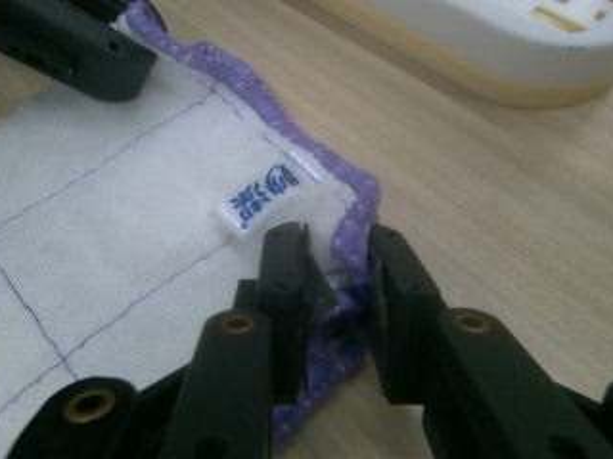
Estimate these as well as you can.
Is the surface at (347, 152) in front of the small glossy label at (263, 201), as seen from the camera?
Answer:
No
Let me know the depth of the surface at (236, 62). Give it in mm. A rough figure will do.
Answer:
Estimated at 118 millimeters.
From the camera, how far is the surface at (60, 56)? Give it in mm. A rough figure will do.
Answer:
114 millimeters, roughly.
